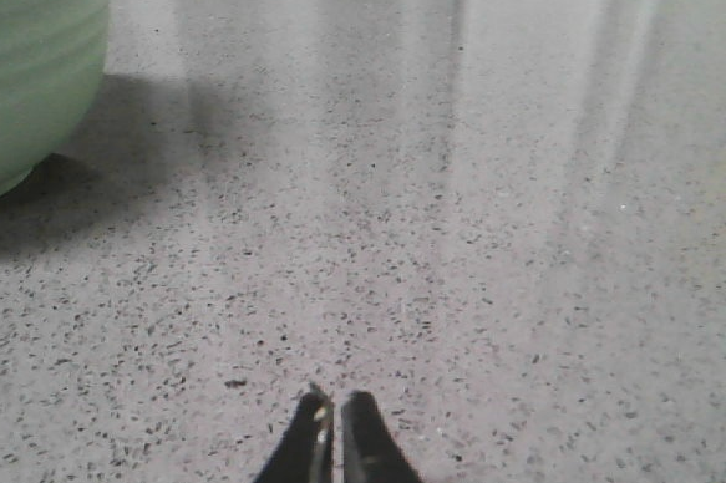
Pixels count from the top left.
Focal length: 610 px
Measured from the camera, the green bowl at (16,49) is 202 mm away.
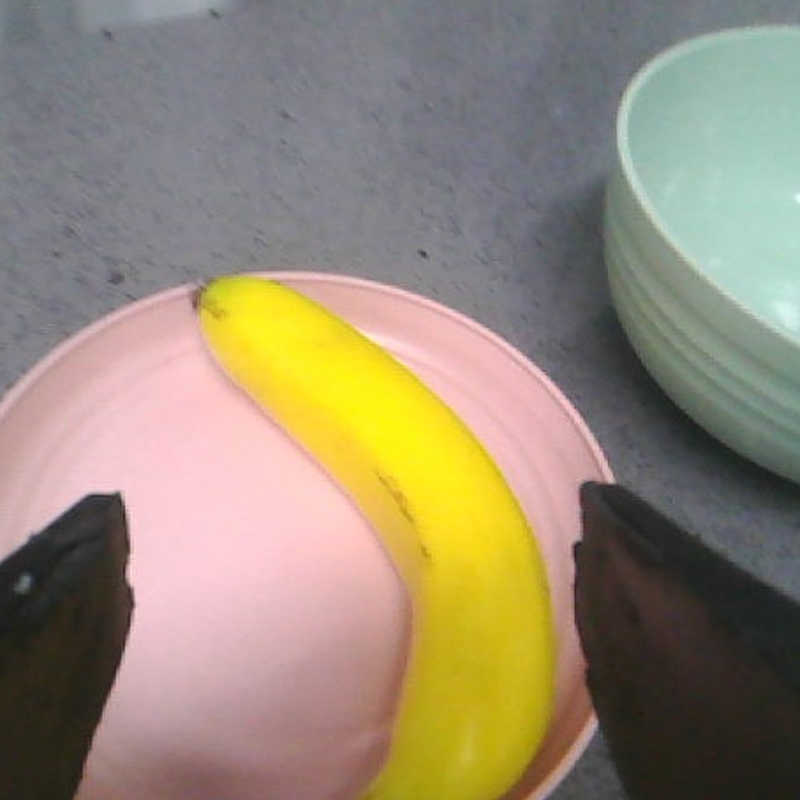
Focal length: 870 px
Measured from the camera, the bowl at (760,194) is 369 mm away.
